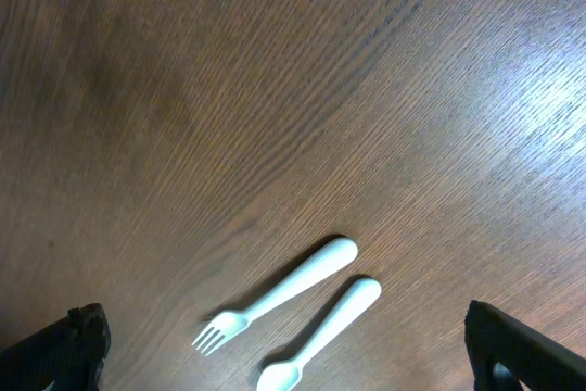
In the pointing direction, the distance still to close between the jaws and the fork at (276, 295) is 136 mm.
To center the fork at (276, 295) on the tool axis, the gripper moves 2 mm to the left and 107 mm down.
